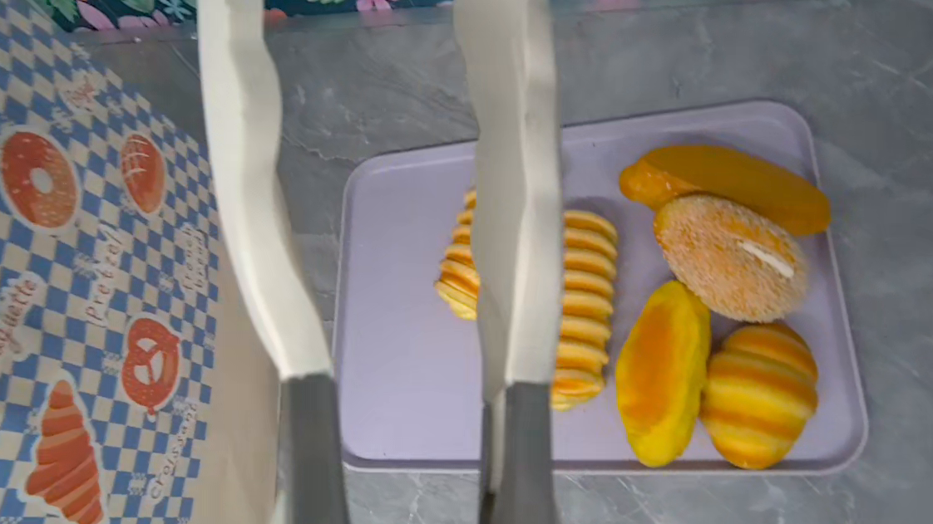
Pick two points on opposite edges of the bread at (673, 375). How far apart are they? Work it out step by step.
Actual span ≈ 5.7 cm
Edges: (617, 363), (705, 382)
Apparent span = √((705 − 617)² + (382 − 363)²) = 90 px
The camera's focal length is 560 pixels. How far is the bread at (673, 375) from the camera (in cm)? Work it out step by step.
Depth = focal length × actual span ÷ apparent span = 560 × 5.7 ÷ 90 = 35.5 cm
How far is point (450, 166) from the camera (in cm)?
51.0
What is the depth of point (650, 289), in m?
0.432
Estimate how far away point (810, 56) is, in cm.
45.5
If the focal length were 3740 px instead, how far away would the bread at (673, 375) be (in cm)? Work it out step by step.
Depth = focal length × actual span ÷ apparent span = 3740 × 5.7 ÷ 90 = 236.9 cm
